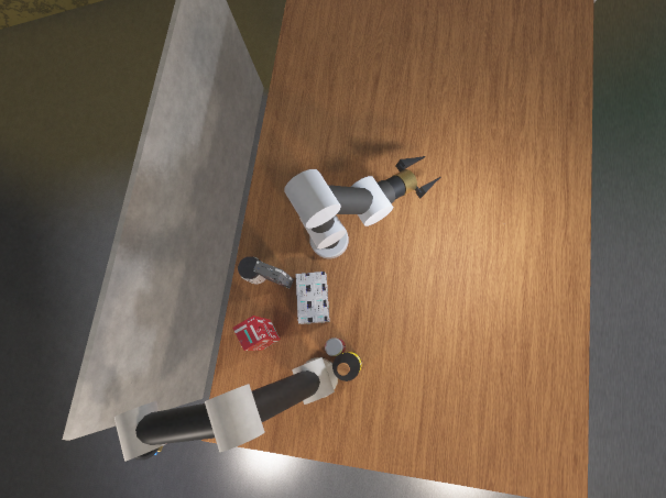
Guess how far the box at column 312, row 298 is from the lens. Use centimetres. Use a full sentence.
The box at column 312, row 298 is at a depth of 134 centimetres.
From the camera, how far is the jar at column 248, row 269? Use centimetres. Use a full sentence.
The camera is separated from the jar at column 248, row 269 by 134 centimetres.
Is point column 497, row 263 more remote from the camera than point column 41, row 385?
no
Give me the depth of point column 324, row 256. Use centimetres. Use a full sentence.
From the lens, point column 324, row 256 is about 140 centimetres away.
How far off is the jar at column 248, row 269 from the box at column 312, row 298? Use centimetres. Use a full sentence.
In the real scene, the box at column 312, row 298 and the jar at column 248, row 269 are separated by 22 centimetres, point to point.
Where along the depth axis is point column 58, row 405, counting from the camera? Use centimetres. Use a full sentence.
The camera depth at point column 58, row 405 is 218 centimetres.
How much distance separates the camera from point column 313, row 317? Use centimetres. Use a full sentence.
From where the picture was taken, point column 313, row 317 is about 133 centimetres away.
